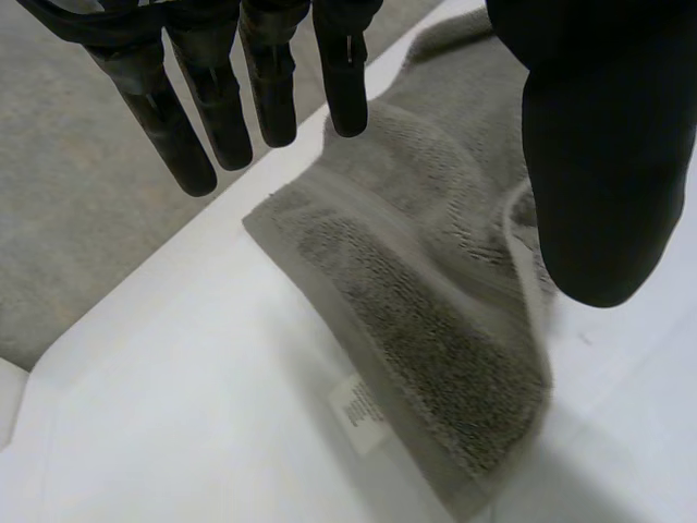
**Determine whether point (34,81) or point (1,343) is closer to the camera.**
point (34,81)

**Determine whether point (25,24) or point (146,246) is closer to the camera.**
point (25,24)

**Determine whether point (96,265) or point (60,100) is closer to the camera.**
point (60,100)

